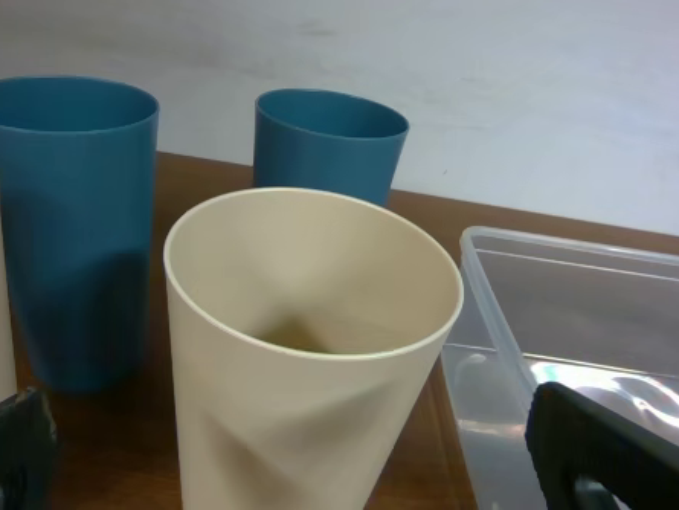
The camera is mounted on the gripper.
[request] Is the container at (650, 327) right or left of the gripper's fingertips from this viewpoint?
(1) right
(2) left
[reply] 1
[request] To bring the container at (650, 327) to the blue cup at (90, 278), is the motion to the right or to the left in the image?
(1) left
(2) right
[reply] 1
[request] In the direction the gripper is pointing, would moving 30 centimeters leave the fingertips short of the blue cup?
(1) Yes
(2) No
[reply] 2
